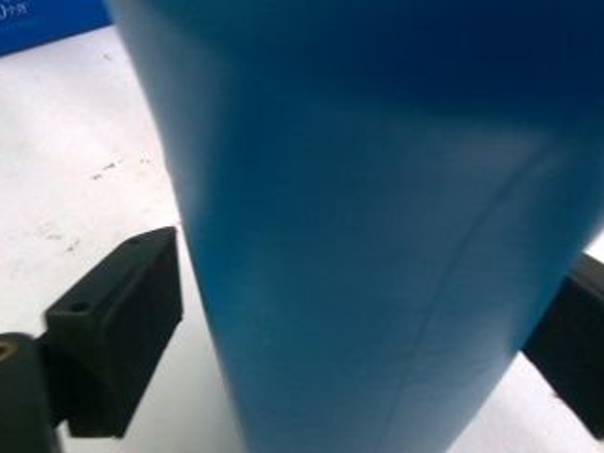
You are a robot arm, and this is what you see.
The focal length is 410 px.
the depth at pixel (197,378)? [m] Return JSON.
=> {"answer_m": 0.160}
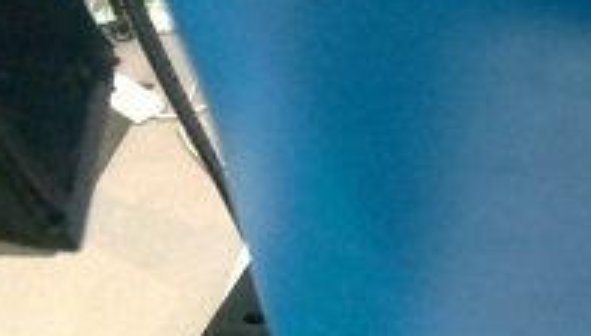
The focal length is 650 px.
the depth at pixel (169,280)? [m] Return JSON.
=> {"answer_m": 1.369}
